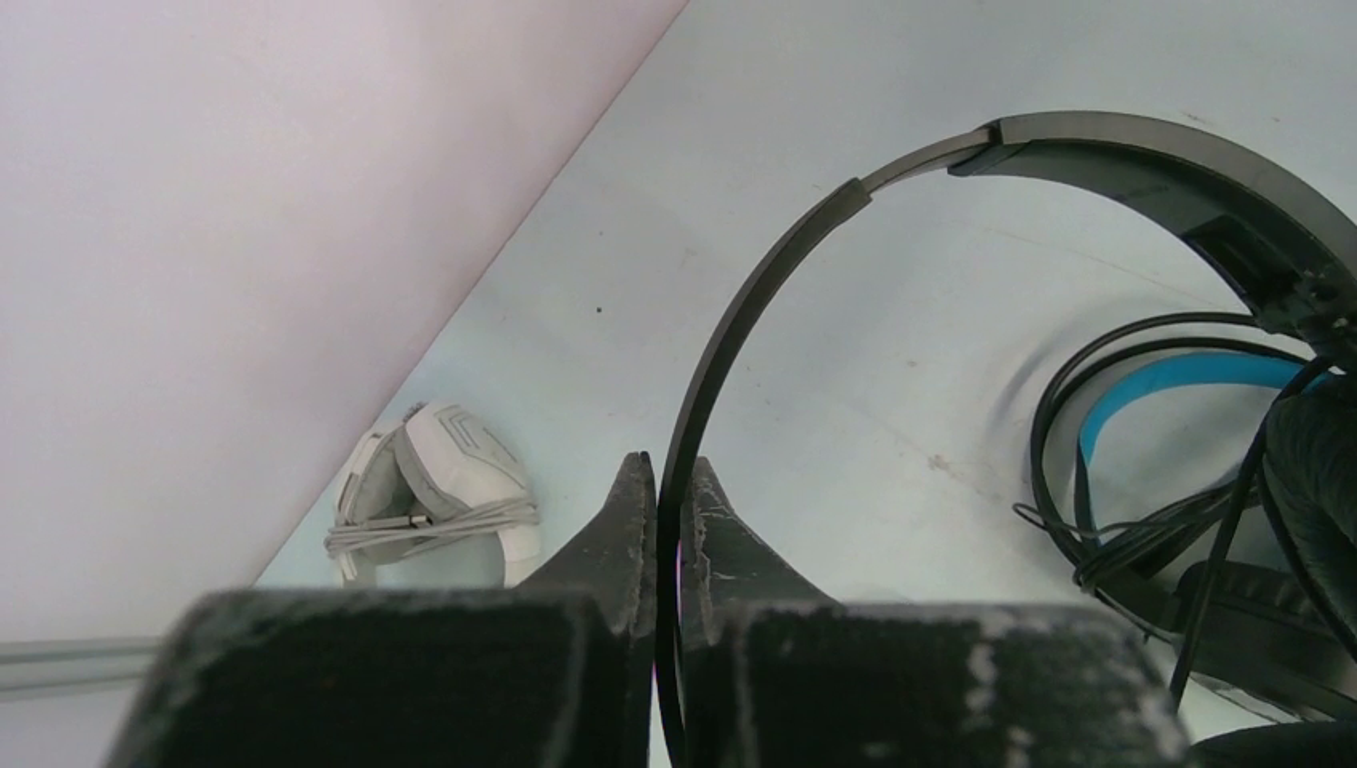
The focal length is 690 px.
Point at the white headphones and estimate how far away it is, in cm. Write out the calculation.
Location: (436, 479)
Endpoints: (340, 495), (530, 495)
Apparent size = 530 - 340 = 190 px
Real size ≈ 14.6 cm
Depth = focal length * real size / apparent size = 690 * 14.6 / 190 = 53.0 cm
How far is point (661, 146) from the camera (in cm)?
61.7
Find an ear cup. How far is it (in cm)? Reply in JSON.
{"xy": [1312, 420], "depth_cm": 11.9}
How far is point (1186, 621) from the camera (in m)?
0.325
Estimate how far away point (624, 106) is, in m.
0.648
